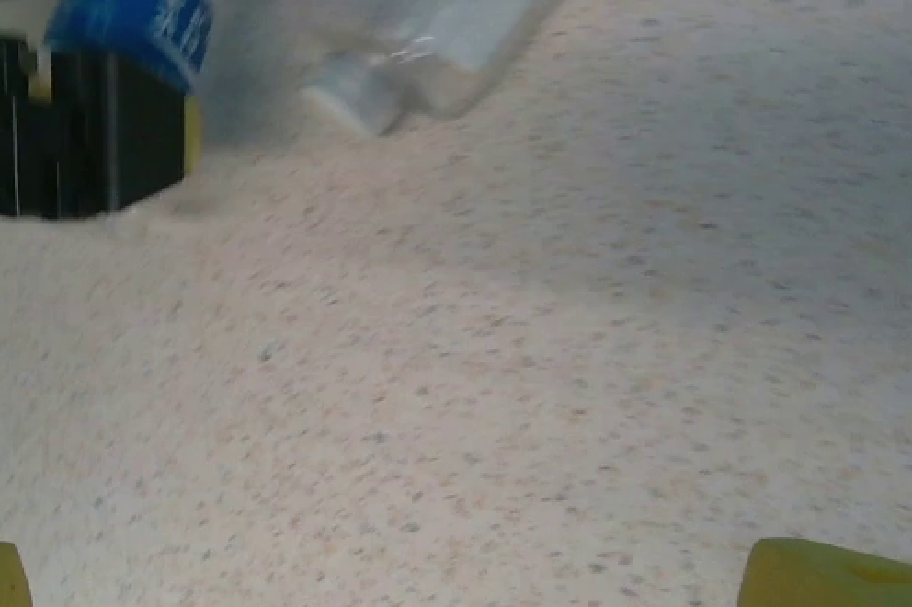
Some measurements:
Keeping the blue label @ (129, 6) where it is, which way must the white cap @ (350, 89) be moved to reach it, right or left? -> Left.
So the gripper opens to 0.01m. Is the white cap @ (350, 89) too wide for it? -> Yes.
